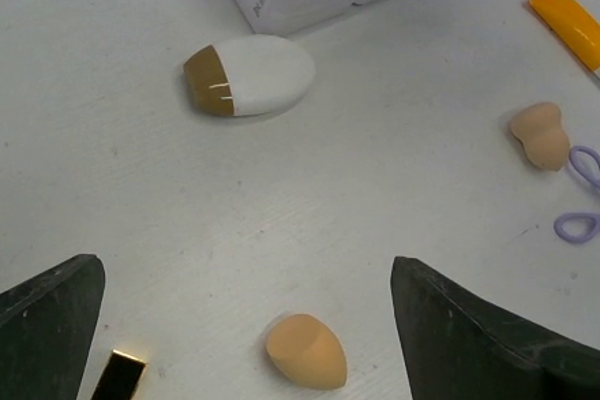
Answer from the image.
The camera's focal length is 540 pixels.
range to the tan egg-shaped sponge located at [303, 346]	32.5 centimetres
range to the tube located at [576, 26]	48.6 centimetres
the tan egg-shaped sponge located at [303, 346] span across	3.9 centimetres
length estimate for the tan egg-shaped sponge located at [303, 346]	5.6 centimetres
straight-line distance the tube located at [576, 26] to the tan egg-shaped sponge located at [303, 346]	39.6 centimetres
